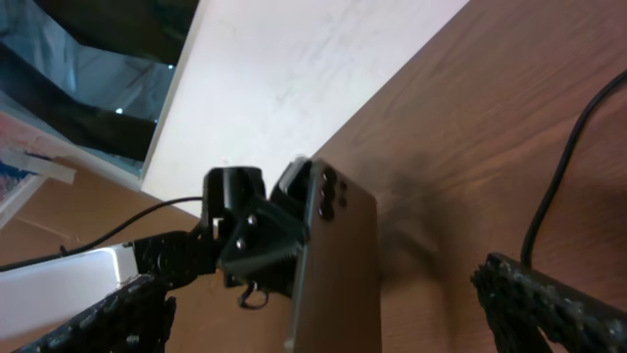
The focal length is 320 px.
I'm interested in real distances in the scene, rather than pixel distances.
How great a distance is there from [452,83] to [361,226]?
0.25 m

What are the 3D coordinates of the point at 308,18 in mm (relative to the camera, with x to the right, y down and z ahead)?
(-4, -283, 573)

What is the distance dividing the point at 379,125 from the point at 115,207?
86.2 centimetres

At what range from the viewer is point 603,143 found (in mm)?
210

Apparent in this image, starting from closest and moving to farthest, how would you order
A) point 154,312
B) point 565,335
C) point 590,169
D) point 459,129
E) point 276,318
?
point 565,335 → point 154,312 → point 590,169 → point 459,129 → point 276,318

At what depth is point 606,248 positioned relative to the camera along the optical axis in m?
0.18

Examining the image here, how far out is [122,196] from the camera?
39.25 inches

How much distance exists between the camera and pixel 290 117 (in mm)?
742

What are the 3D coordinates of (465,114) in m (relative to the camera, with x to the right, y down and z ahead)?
(0.170, -0.066, 0.347)

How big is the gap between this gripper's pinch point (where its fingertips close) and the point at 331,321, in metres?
0.12

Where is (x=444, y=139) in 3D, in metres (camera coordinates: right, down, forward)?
(0.152, -0.040, 0.360)

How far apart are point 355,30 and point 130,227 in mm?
848

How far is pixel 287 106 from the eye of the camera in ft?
2.37

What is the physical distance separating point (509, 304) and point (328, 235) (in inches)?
5.98

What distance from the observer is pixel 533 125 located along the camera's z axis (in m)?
0.27

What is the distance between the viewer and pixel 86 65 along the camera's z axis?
0.84 meters

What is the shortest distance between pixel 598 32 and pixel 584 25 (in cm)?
1.9

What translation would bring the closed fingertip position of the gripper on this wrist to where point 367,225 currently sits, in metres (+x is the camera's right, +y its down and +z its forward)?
(0.048, 0.007, 0.168)

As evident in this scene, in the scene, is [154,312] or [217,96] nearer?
[154,312]

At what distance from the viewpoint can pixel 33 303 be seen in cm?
26.9

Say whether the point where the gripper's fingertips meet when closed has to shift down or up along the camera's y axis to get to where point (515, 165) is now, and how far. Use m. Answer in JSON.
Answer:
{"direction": "up", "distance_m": 0.043}

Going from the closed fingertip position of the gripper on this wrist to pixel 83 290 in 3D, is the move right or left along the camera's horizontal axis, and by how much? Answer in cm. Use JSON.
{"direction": "left", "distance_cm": 20.3}

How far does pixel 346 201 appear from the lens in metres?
0.26

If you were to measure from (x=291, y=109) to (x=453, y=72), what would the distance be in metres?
0.39

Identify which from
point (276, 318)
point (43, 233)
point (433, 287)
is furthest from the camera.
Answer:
point (43, 233)

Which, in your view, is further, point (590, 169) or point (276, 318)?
point (276, 318)

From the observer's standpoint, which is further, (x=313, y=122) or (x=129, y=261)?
(x=313, y=122)
